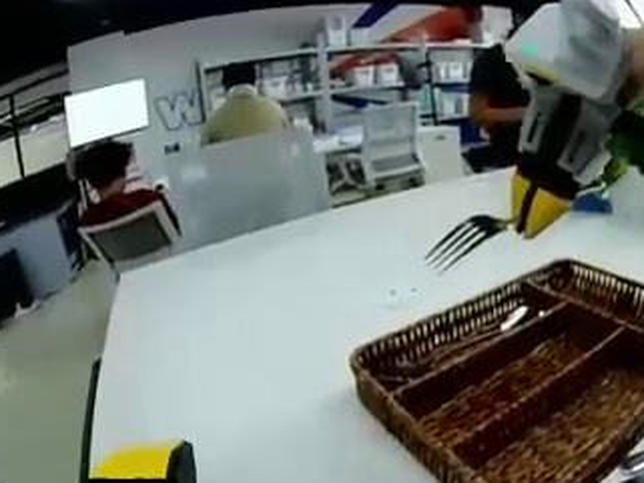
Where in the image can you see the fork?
(466, 237)

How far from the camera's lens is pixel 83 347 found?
8.082ft

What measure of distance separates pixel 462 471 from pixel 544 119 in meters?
0.279

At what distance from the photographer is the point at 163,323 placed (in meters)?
0.681

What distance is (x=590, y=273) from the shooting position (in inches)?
19.04

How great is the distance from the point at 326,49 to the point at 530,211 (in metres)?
5.410

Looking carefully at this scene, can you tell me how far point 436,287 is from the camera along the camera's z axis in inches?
24.93

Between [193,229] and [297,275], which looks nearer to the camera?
[297,275]

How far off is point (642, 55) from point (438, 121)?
14.286 feet

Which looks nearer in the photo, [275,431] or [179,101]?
[275,431]

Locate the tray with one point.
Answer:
[538,383]

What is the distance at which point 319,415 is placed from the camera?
1.334 ft

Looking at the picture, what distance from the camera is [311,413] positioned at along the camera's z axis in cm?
41.1

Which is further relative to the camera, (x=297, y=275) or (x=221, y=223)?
(x=221, y=223)

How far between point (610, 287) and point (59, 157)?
5194mm

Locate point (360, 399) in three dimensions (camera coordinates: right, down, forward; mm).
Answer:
(36, 166, 422)

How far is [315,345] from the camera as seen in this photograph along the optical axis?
21.35 inches

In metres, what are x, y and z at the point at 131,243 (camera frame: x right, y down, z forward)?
(-0.895, -0.002, 1.834)

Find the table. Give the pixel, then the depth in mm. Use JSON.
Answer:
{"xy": [257, 353], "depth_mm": 541}

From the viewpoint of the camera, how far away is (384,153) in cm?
295.2
